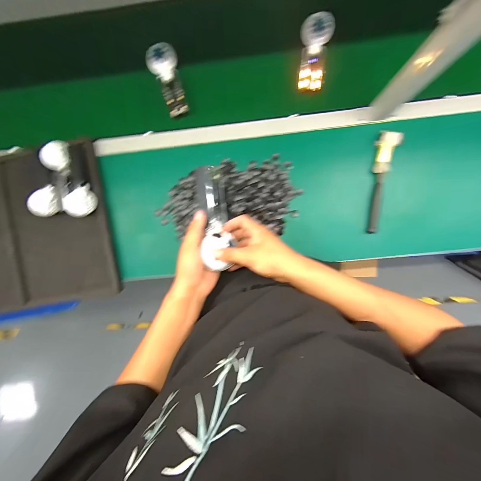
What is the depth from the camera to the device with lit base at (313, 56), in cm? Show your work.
Edge pixels: (321, 11), (303, 91)
True size across the line of sight ≈ 20.6 cm
Apparent size = √((321 − 303)² + (91 − 11)²) = 82 px
Focal length ≈ 240 px
Distance from the camera = focal length × true size ÷ apparent size = 240 × 20.6 ÷ 82 = 60.3 cm
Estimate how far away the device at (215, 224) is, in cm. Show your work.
Edge pixels: (211, 166), (219, 272)
True size across the line of sight ≈ 17.6 cm
Apparent size = √((219 − 211)² + (272 − 166)²) = 106 px
Distance from the camera = focal length × true size ÷ apparent size = 240 × 17.6 ÷ 106 = 39.8 cm
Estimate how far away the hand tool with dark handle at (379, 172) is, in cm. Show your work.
Edge pixels: (395, 131), (366, 232)
True size across the line of sight ≈ 27.0 cm
Apparent size = √((395 − 366)² + (232 − 131)²) = 105 px
Distance from the camera = focal length × true size ÷ apparent size = 240 × 27.0 ÷ 105 = 61.7 cm
